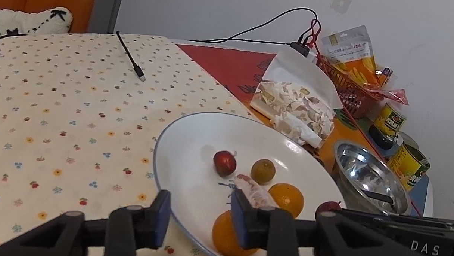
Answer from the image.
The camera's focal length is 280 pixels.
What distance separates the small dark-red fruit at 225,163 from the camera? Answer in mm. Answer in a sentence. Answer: Measured from the camera, the small dark-red fruit at 225,163 is 277mm away.
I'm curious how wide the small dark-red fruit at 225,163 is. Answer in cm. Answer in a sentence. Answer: The estimated width of the small dark-red fruit at 225,163 is 2.4cm.
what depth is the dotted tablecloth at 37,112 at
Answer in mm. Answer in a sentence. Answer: The dotted tablecloth at 37,112 is at a depth of 267mm.
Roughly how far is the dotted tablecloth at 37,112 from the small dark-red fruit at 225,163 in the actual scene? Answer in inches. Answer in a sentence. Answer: The dotted tablecloth at 37,112 and the small dark-red fruit at 225,163 are 8.3in apart.
